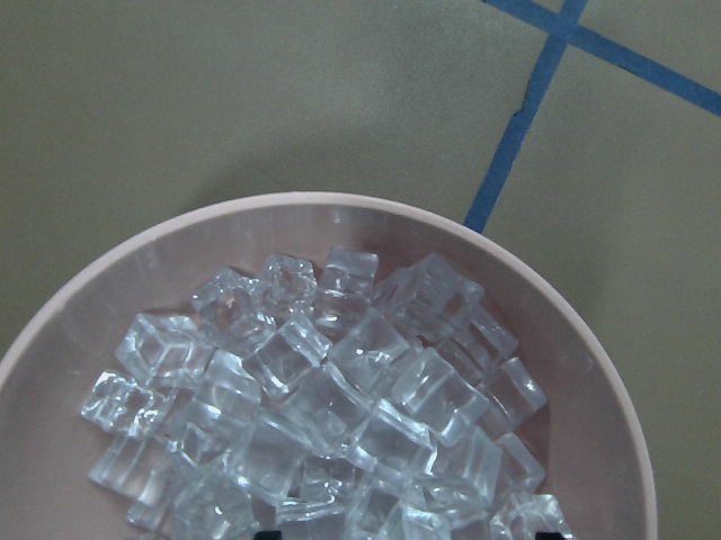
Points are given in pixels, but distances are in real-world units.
**Question:** how far between the spot at pixel (276, 74) and the spot at pixel (202, 204)
Roughly is fine.
**Answer:** It's about 69 millimeters.

**Question:** how far between the spot at pixel (530, 464) and the spot at pixel (578, 230)
Roughly is fine.
**Answer:** It's about 113 millimeters.

**Question:** how far between the spot at pixel (325, 458) and the spot at pixel (651, 198)
Roughly is fine.
**Answer:** It's about 195 millimeters.

**Question:** is the spot at pixel (276, 74) closer than 100 millimeters to the camera
**Answer:** No

**Question:** From the camera's point of view, is the spot at pixel (325, 458) or the spot at pixel (578, 230) farther away?
**Answer:** It would be the spot at pixel (578, 230).

**Question:** How far into the scene is the spot at pixel (530, 464), counting from the camera? Roughly is fine.
**Answer:** I'd say 200 millimeters.

